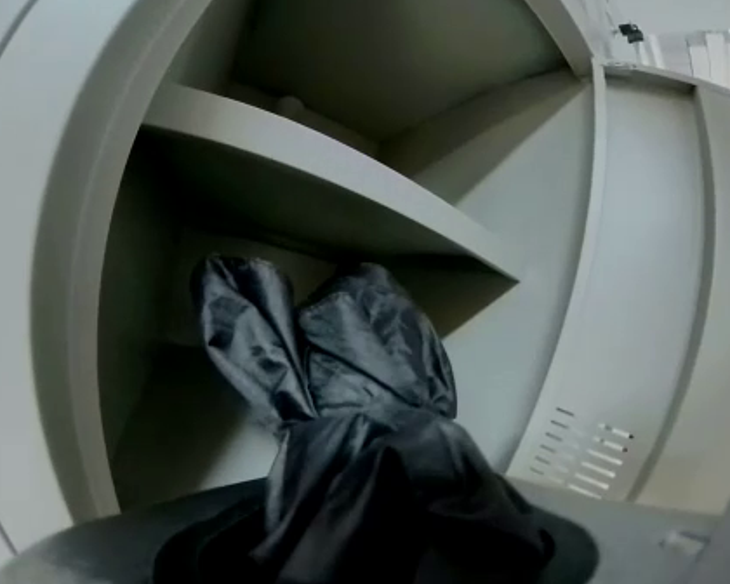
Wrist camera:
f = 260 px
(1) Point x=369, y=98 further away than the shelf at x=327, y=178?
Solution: yes
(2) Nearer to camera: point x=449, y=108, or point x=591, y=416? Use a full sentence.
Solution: Of point x=591, y=416 and point x=449, y=108, the one nearer the lens is point x=591, y=416.
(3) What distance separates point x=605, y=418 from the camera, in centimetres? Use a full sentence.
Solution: The distance from the camera to point x=605, y=418 is 13 centimetres.
